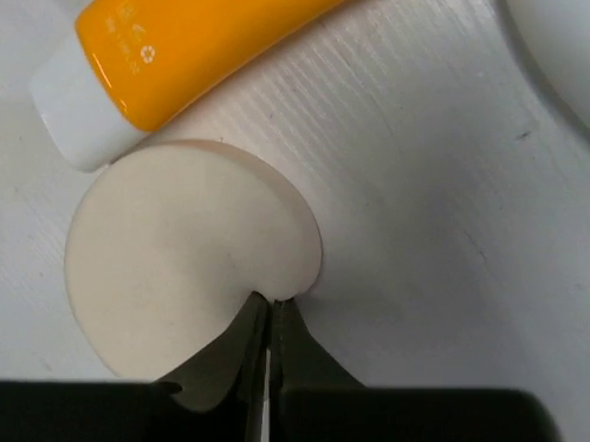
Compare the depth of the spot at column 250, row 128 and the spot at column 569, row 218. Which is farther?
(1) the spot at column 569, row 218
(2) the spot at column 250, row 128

(2)

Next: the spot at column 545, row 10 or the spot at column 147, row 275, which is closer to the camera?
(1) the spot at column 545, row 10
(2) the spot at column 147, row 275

(1)

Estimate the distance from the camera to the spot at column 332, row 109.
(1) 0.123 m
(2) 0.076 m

(1)

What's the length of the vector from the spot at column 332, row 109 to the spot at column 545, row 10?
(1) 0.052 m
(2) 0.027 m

(1)

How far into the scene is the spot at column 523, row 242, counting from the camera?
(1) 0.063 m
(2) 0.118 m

(2)

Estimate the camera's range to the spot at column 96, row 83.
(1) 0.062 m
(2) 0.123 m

(2)

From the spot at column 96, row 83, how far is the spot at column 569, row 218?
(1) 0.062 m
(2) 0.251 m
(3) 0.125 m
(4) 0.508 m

(3)

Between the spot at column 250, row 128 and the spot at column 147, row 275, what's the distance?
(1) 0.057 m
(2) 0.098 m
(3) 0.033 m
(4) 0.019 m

(1)

